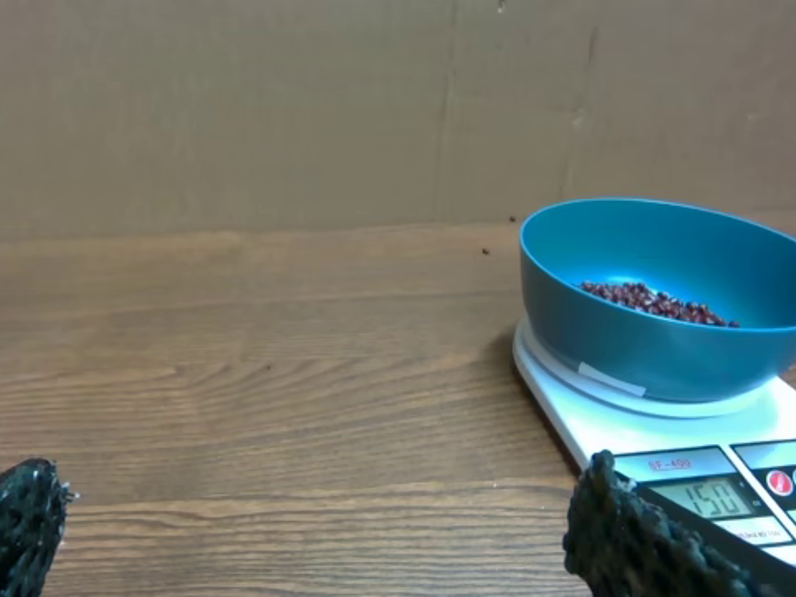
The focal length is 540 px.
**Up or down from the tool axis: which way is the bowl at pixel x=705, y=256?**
You'd move down.

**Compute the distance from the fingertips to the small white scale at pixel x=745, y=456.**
approx 0.296 metres

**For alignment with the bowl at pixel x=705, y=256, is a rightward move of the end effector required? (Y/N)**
Y

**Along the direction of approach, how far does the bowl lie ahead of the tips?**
0.273 metres from the fingertips.

